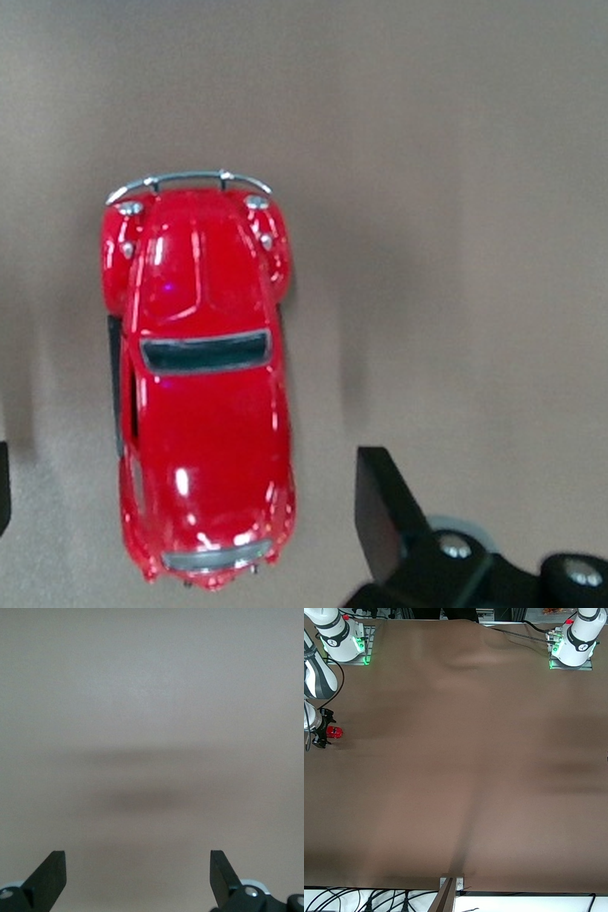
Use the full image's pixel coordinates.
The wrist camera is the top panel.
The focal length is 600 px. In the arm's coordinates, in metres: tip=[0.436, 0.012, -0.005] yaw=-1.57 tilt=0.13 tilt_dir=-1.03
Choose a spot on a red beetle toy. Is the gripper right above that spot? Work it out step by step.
Red beetle toy: at (198, 409)
Spot straight below the gripper: (188, 458)
Offset right in the image ≈ 0.001 m
Offset up in the image ≈ 0.024 m
Image right, in the arm's axes = (cos(yaw), sin(yaw)) = (cos(-1.57), sin(-1.57)) = (0.001, -1.000)
Image up, in the arm's axes = (-sin(yaw), cos(yaw)) = (1.000, 0.001)
Move = offset right × image right + offset up × image up = 0.001 × (0.001, -1.000) + 0.024 × (1.000, 0.001) = (0.024, -0.001) m
Goal = tip + move = (0.436, 0.012) + (0.024, -0.001) = (0.460, 0.011) m
Length of the move = √(0.024² + (-0.001)²) = 0.024 m
Lined up (within 0.02 m)? 0.024 ≥ 0.02, so no
